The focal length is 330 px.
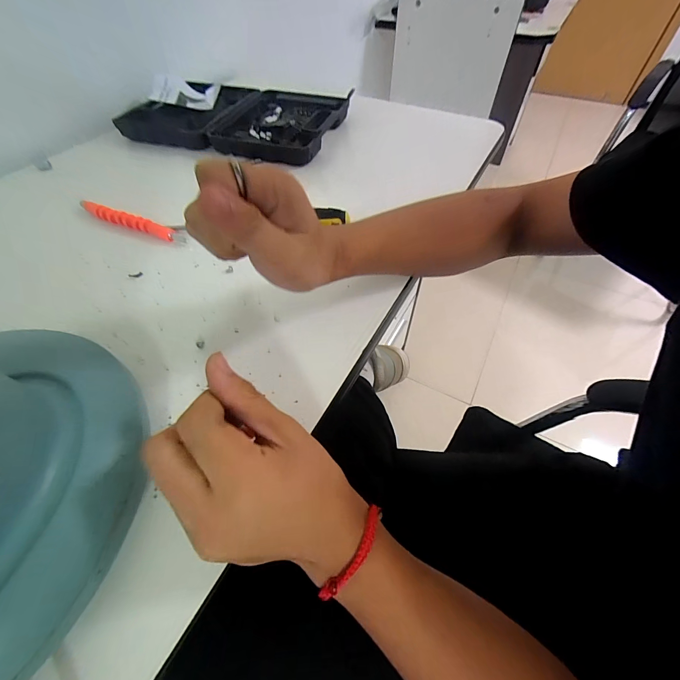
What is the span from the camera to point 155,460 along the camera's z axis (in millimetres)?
155

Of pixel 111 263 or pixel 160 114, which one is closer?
pixel 111 263

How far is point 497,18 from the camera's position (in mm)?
937

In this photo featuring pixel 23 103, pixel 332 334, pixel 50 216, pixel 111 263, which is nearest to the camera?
pixel 332 334

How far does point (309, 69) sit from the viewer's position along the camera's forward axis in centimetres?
107.3

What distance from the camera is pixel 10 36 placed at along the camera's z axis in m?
0.469

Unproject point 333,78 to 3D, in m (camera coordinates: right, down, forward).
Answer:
(-0.024, -0.922, 1.165)

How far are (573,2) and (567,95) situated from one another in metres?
1.025

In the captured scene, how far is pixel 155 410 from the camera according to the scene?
257 millimetres

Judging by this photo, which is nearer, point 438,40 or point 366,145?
point 366,145

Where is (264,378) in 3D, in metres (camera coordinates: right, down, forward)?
(-0.063, 0.032, 0.275)

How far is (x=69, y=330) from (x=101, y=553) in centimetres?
21.2

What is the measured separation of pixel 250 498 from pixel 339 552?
0.078 meters

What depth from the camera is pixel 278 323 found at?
1.015 feet

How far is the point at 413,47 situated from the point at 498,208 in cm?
105.7

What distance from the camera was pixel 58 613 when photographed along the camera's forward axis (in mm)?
158

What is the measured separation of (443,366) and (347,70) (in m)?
1.129

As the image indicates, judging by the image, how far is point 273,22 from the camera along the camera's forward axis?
80.4 centimetres

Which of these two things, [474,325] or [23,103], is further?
[474,325]

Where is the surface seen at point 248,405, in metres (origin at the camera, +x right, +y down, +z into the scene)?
(-0.051, 0.036, 0.182)

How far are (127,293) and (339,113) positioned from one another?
1.455ft

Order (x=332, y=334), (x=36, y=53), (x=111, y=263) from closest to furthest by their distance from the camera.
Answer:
(x=332, y=334), (x=111, y=263), (x=36, y=53)

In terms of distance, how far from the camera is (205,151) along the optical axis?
20.01 inches
